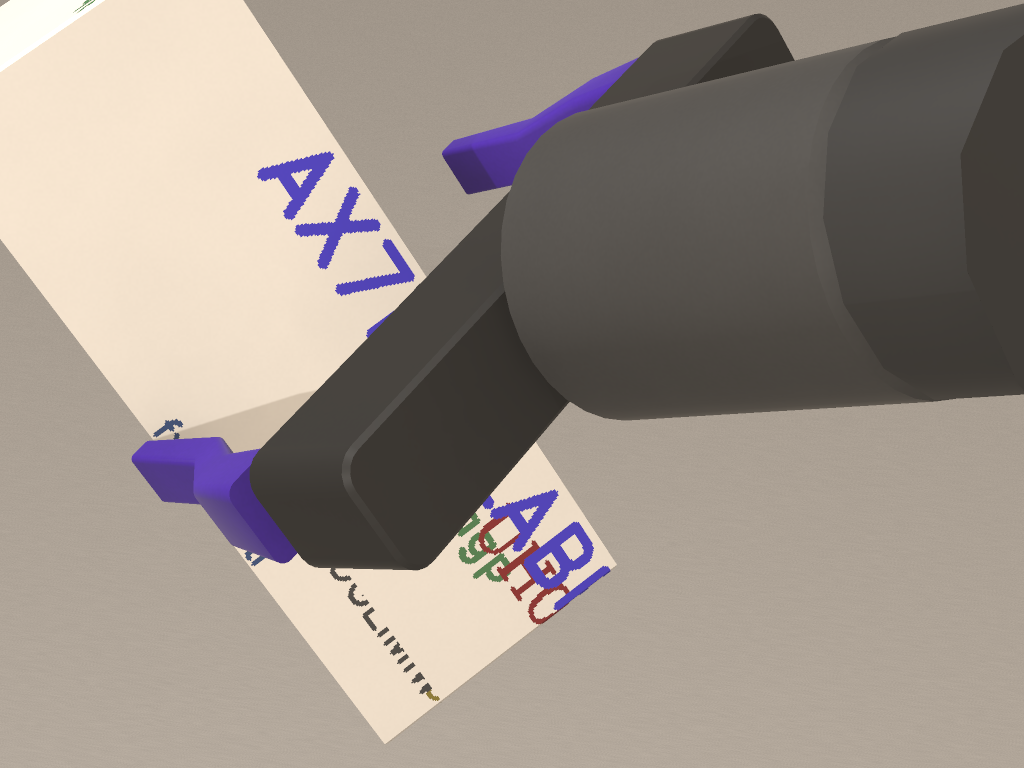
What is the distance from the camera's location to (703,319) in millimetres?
305

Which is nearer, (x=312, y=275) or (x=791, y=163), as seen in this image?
(x=791, y=163)

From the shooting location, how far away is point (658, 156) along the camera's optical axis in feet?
1.022

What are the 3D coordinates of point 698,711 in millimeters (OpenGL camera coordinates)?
(155, -271, -1601)

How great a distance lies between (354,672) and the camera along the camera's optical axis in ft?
1.391

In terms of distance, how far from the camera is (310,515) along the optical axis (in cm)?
33.0

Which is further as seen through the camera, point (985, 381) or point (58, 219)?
point (58, 219)

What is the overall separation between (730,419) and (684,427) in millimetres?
48

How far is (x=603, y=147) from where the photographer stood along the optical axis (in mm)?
324

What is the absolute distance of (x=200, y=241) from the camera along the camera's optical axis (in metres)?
0.390

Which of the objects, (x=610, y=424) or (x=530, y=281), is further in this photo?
(x=610, y=424)

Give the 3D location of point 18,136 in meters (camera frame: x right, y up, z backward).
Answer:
(-0.095, 0.048, -0.374)

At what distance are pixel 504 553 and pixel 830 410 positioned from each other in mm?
1519

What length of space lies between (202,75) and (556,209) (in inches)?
3.71

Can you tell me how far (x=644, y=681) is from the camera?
1629mm

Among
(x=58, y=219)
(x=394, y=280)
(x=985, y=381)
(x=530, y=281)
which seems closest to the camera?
(x=985, y=381)

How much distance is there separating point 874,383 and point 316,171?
145mm

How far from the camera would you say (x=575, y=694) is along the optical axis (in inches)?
63.73

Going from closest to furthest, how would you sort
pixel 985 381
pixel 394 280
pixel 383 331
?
pixel 985 381, pixel 383 331, pixel 394 280

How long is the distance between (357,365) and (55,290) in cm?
7.4

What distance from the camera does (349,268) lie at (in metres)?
0.402

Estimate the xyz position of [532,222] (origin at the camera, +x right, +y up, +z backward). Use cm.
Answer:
(0.4, 2.8, -33.1)

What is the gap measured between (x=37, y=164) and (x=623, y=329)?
0.129m
